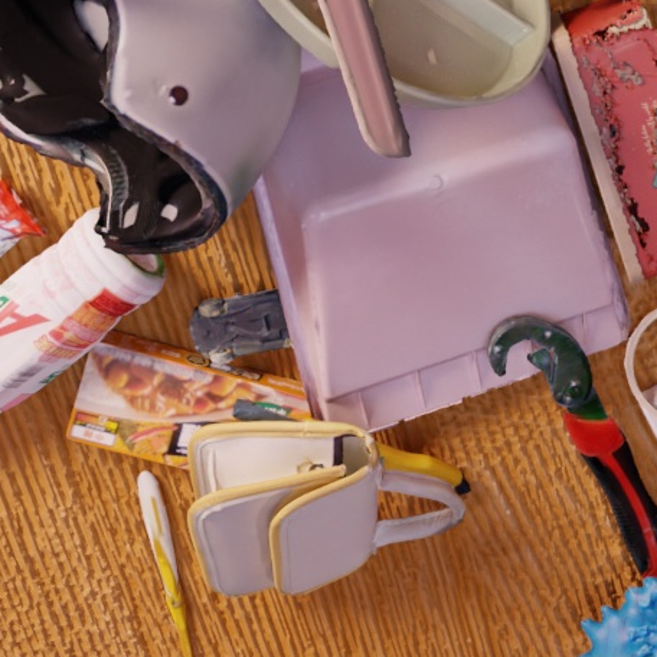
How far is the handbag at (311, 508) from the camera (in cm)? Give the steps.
Endpoints: (189, 510), (465, 510)
Actual size ≈ 17.8 cm
Size in the image = 465 − 189 = 276 px
Focal length ≈ 1320 px
Depth = focal length × actual size ÷ size in the image = 1320 × 17.8 ÷ 276 = 85.1 cm
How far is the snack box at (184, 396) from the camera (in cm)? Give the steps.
Endpoints: (87, 356), (310, 417)
Actual size ≈ 15.6 cm
Size in the image = √((310 − 87)² + (417 − 356)²) = 231 px
Depth = focal length × actual size ÷ size in the image = 1320 × 15.6 ÷ 231 = 89.1 cm
